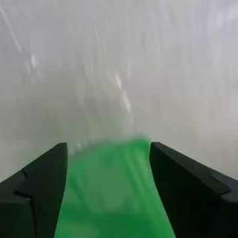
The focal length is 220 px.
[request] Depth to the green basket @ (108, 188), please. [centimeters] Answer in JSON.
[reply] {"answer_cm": 20.0}
